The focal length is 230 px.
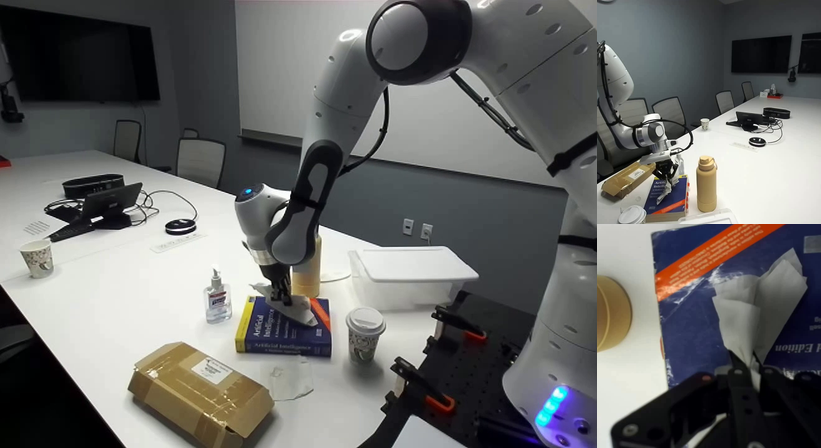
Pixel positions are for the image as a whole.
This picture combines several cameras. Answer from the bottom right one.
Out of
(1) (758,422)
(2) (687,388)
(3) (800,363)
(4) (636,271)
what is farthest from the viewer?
(4) (636,271)

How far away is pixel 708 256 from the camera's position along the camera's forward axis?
8.03 inches

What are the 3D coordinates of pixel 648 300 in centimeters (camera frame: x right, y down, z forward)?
(-7.0, -4.1, 26.3)

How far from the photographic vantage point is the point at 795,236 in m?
0.19

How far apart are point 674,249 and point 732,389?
15.2 cm

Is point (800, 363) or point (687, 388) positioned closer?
point (687, 388)

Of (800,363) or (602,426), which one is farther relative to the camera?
(602,426)

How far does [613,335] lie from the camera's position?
0.24 m

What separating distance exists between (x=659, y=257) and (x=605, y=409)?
8.21 inches

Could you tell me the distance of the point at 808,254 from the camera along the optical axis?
19.1 centimetres

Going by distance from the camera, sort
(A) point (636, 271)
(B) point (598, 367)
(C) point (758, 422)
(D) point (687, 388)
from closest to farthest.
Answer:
(C) point (758, 422)
(D) point (687, 388)
(A) point (636, 271)
(B) point (598, 367)

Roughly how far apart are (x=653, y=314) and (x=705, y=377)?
16.5cm

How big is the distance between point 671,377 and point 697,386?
12.0 cm

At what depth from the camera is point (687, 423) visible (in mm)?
109

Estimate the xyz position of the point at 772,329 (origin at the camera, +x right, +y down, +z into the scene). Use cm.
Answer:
(4.8, -0.5, 17.6)

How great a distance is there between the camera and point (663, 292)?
216 millimetres

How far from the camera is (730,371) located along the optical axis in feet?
0.42

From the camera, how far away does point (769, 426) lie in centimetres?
8.9

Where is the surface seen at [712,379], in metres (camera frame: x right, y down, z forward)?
(0.002, 0.023, 0.119)

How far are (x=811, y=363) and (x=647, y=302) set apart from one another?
182 mm

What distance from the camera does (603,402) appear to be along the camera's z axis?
0.29m

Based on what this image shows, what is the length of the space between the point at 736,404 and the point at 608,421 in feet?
0.86

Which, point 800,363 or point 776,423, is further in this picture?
point 800,363
